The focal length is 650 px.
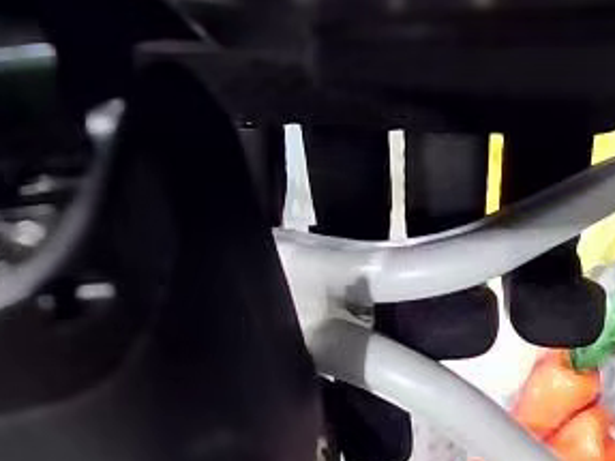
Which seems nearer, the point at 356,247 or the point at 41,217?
the point at 41,217

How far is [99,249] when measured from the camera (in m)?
0.049

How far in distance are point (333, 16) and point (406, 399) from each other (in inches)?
2.71

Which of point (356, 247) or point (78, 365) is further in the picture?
point (356, 247)

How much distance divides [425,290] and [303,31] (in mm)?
59

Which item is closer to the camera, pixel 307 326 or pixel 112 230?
pixel 112 230

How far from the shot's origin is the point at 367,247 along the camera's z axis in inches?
3.91

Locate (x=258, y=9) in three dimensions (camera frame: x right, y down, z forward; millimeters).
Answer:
(-4, -17, 51)

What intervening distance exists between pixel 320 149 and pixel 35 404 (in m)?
0.067

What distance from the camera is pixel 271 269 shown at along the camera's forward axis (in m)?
0.066

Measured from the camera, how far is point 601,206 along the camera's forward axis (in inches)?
4.12

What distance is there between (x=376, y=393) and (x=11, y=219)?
0.064 metres

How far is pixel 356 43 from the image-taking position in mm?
53

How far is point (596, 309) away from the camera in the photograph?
0.129 meters

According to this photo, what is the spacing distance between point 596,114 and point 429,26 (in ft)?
0.101

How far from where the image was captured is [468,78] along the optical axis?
0.058 meters

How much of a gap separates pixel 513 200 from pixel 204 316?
0.074 meters

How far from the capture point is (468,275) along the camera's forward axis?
105 millimetres

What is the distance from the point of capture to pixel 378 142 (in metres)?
0.110

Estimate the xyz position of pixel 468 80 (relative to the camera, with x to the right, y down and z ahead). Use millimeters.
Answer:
(15, -14, 58)

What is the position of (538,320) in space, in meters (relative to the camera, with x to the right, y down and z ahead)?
(0.048, 0.019, 0.129)
